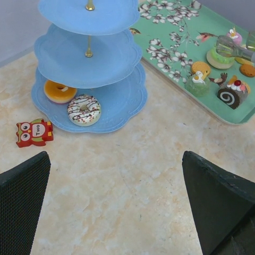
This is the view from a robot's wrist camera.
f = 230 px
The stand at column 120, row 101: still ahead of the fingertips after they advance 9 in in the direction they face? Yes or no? Yes.
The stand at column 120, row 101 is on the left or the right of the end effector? right
